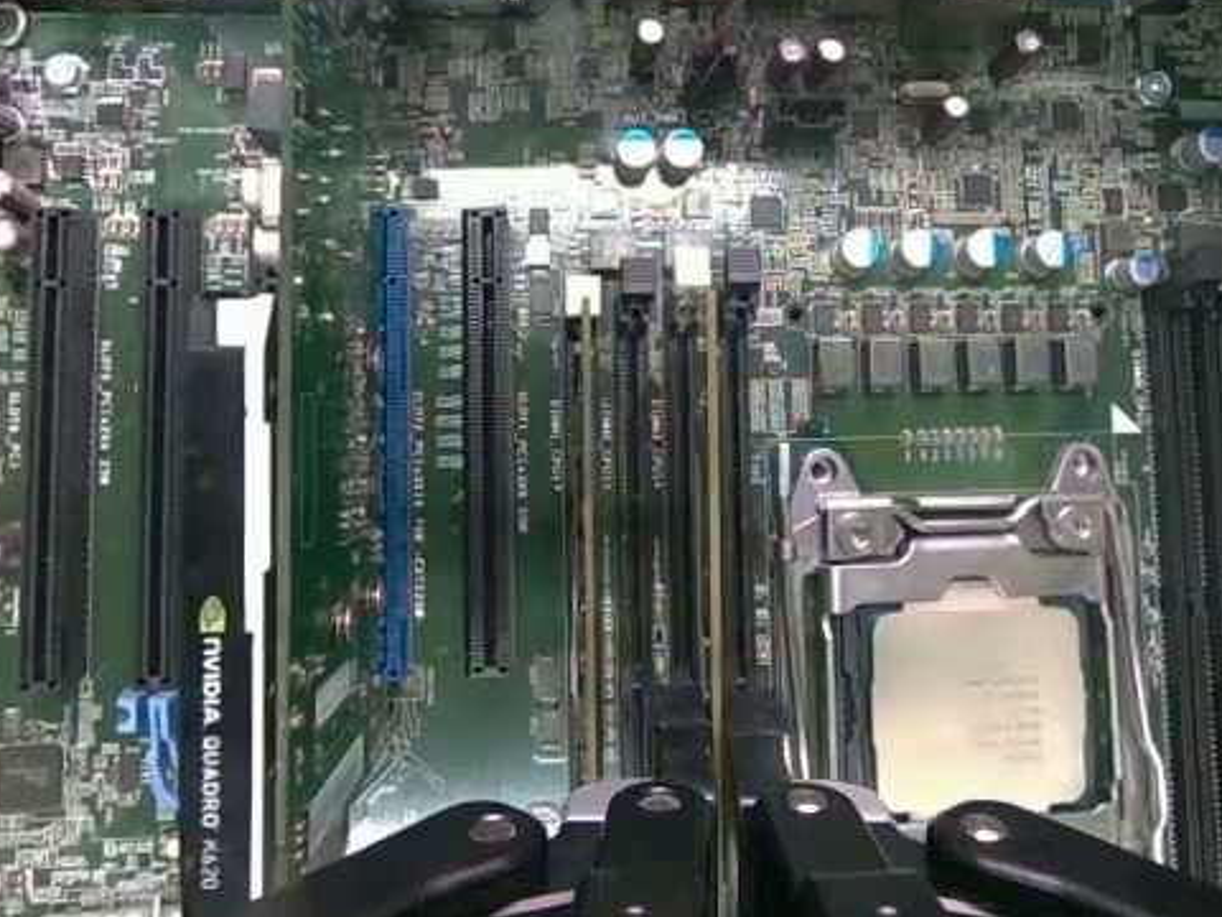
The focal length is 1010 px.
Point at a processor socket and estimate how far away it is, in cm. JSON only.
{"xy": [971, 663], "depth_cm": 19.9}
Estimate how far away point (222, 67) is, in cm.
20.3
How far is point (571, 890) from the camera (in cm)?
10.3
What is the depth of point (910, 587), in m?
0.200
